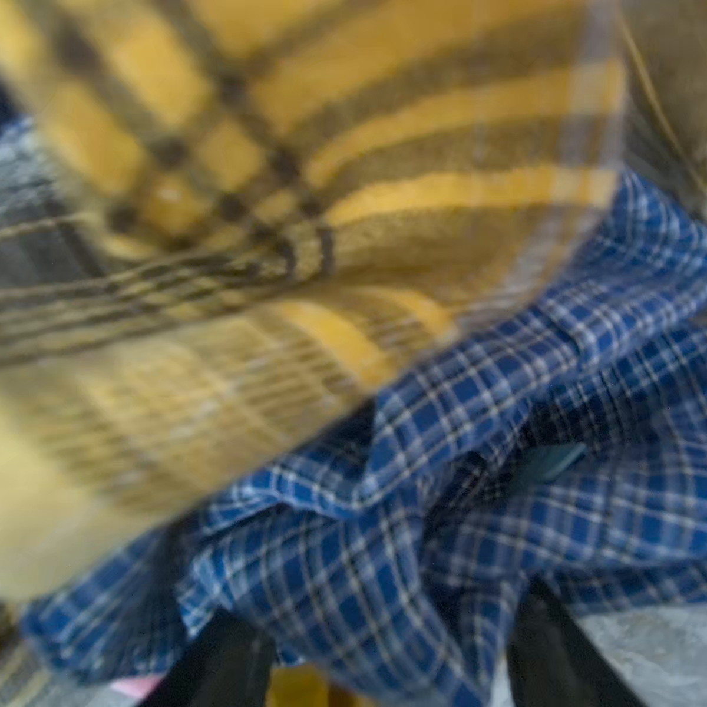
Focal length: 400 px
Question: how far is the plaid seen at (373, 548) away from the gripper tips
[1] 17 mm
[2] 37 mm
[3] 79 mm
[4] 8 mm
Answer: 2

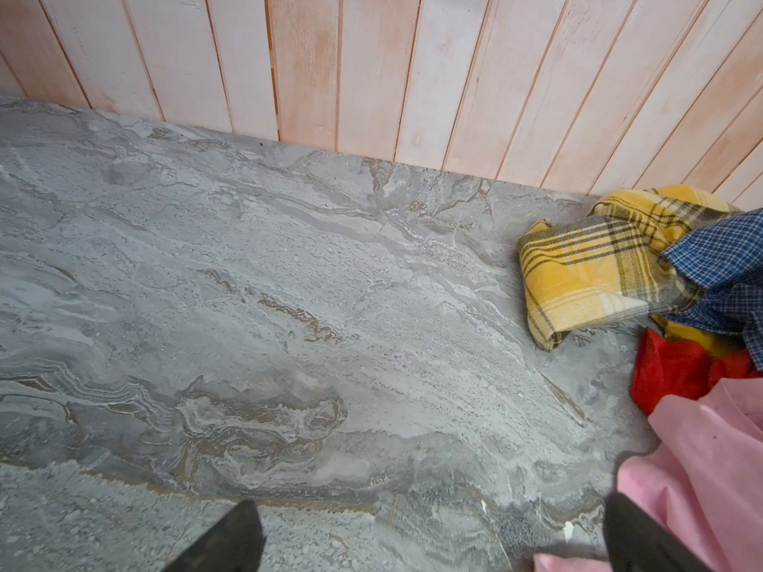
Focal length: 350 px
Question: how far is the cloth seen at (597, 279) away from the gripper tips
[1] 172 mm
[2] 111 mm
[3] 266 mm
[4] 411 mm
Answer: 3

